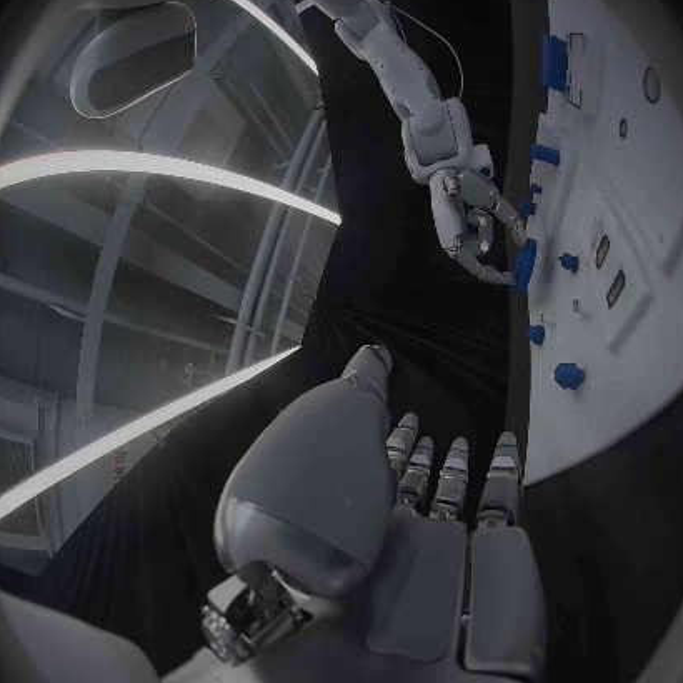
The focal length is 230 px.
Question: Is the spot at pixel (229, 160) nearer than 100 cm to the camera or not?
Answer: No

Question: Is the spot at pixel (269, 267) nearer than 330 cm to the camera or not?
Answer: Yes

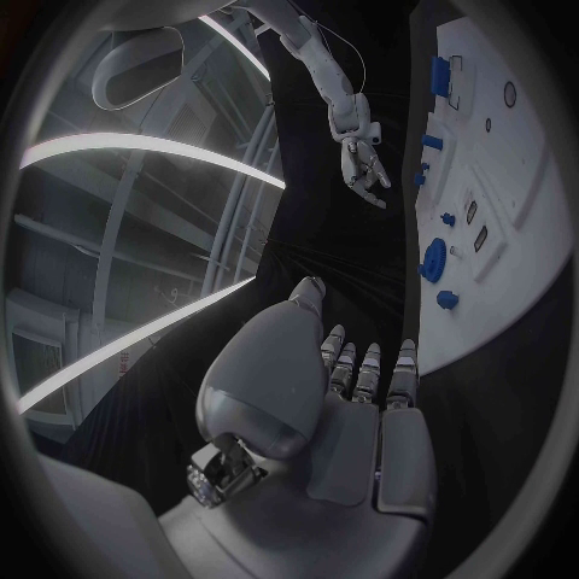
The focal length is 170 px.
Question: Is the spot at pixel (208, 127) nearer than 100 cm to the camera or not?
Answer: No

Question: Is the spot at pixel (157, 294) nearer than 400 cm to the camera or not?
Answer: Yes

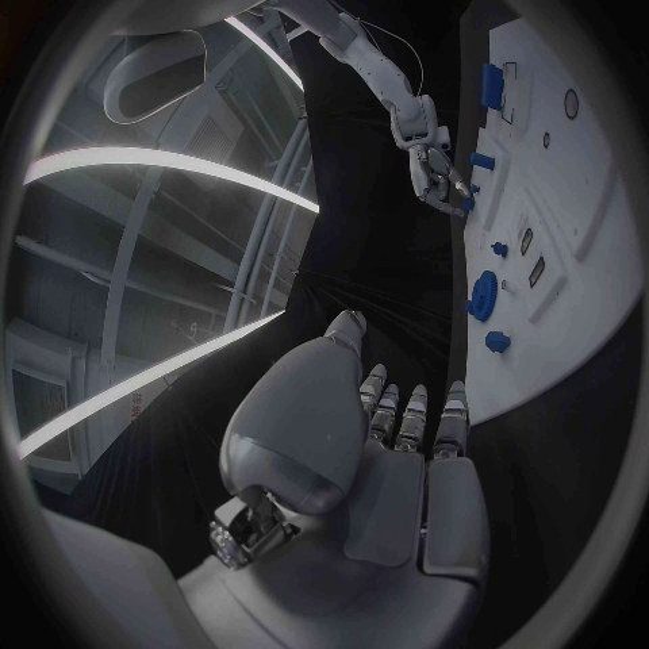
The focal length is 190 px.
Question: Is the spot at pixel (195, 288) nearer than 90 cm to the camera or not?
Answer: No

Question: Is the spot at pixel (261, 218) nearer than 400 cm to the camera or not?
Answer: Yes

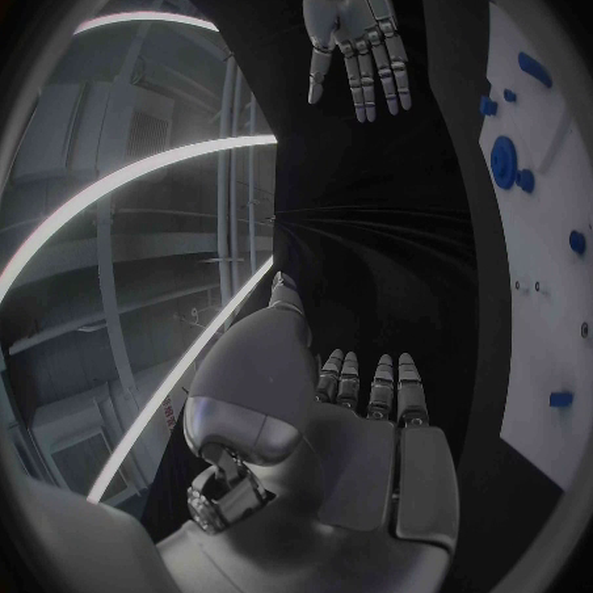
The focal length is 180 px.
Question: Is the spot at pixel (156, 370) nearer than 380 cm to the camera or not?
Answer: Yes

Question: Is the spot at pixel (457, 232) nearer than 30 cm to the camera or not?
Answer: No

